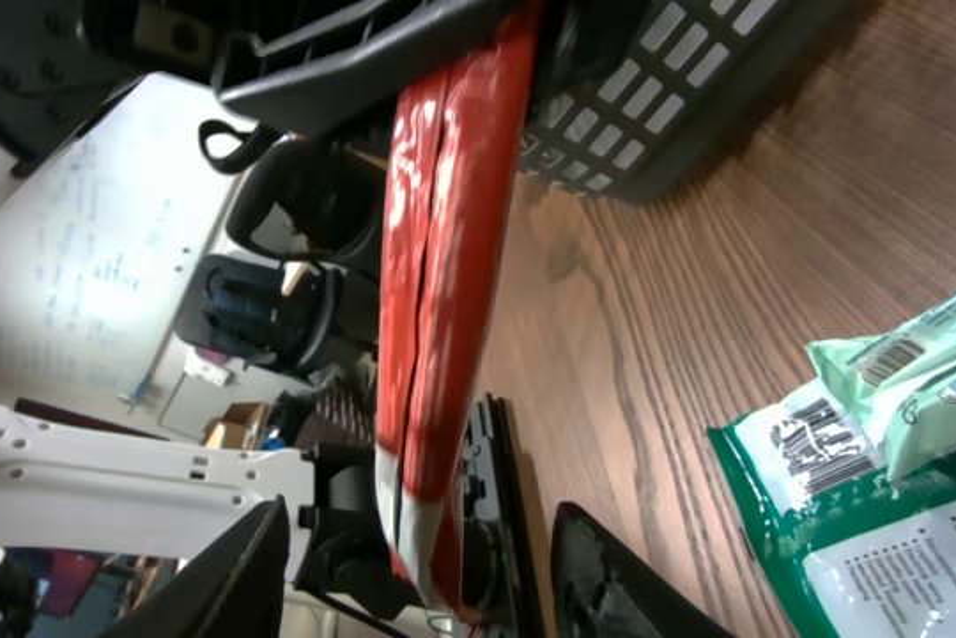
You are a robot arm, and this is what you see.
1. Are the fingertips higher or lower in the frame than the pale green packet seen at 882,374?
lower
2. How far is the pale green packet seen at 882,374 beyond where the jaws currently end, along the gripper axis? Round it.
about 12 centimeters
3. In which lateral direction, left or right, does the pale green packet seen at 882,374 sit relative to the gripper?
right
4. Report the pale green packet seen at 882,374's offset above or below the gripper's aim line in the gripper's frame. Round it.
down: 4 centimeters
